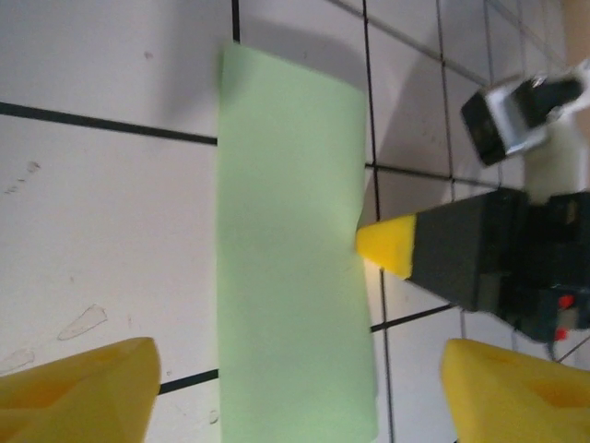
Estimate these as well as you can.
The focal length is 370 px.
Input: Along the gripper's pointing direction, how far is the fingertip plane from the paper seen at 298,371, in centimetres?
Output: The paper seen at 298,371 is 6.1 centimetres ahead.
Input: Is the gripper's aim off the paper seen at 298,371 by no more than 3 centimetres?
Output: no
